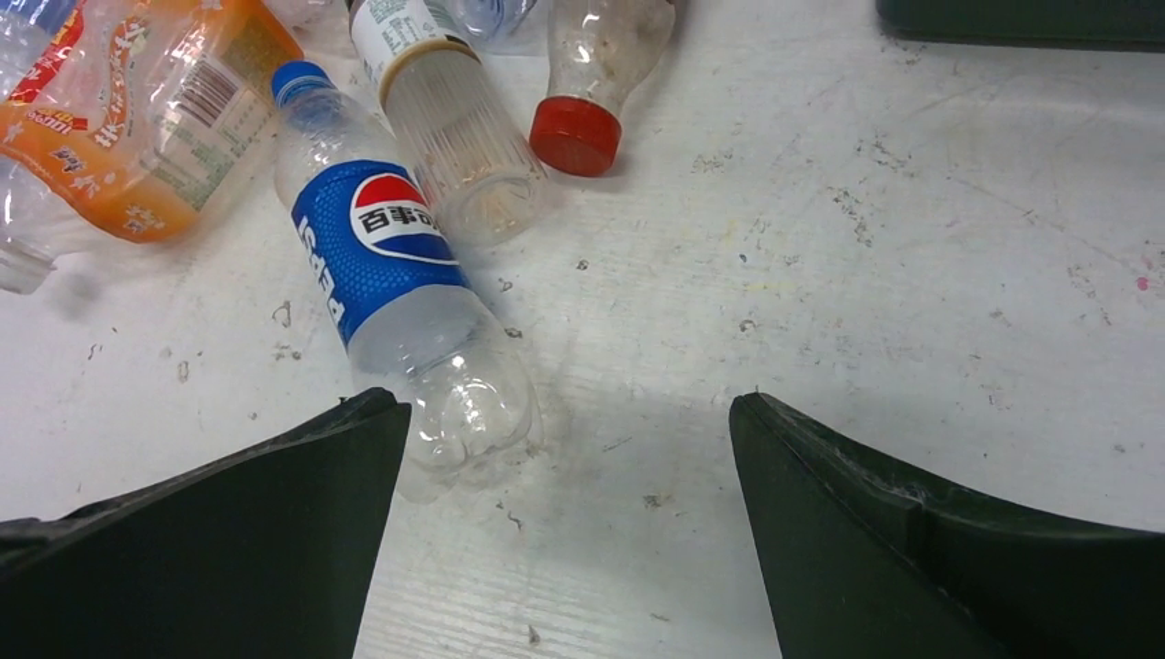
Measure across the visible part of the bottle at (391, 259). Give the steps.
Actual size: about 5.2 cm
Edge pixels: (325, 297), (439, 232)
Apparent size = sqrt((439 - 325)^2 + (297 - 232)^2) = 131 px
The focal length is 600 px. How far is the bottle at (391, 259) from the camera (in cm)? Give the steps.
Distance = focal length * actual size / apparent size = 600 * 5.2 / 131 = 23.8 cm
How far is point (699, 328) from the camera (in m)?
0.25
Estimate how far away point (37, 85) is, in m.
0.32
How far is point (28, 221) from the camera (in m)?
0.30
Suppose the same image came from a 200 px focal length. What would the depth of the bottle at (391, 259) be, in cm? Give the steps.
Distance = focal length * actual size / apparent size = 200 * 5.2 / 131 = 7.9 cm
